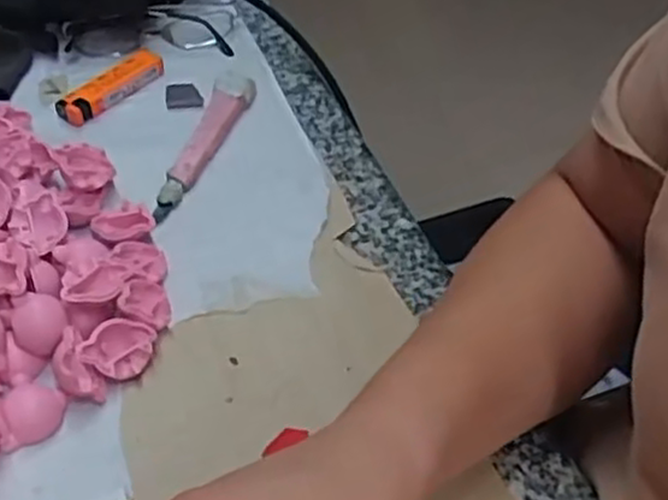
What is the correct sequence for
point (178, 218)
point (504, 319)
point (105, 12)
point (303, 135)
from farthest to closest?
point (105, 12), point (303, 135), point (178, 218), point (504, 319)

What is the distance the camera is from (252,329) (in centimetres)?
40.8

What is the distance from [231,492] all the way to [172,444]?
13.3 centimetres

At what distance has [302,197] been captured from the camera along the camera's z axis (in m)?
0.476

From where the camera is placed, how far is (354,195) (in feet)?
1.589

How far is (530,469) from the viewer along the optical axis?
36.1cm

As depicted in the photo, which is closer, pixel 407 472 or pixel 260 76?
pixel 407 472

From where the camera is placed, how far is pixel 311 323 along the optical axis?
0.413 metres

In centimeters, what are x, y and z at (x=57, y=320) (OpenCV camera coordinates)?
(-13.5, 3.4, 38.2)

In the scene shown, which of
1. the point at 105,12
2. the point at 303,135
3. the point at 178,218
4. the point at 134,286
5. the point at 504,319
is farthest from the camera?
the point at 105,12

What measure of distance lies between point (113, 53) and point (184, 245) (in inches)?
8.40

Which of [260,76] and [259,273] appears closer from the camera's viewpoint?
[259,273]

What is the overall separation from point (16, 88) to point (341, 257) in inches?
10.61

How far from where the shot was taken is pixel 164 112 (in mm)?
533

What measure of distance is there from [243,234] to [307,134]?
100 millimetres

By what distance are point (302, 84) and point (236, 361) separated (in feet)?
0.785

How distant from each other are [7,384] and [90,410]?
44 millimetres

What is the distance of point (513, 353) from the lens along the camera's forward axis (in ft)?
1.050

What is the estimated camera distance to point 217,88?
53.8cm

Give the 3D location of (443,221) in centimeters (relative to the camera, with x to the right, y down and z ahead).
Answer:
(17.4, -4.5, 135.3)

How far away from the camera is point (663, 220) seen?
29.4 centimetres

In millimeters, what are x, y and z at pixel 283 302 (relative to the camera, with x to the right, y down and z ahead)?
(-27, 27, 420)

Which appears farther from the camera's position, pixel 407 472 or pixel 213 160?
pixel 213 160
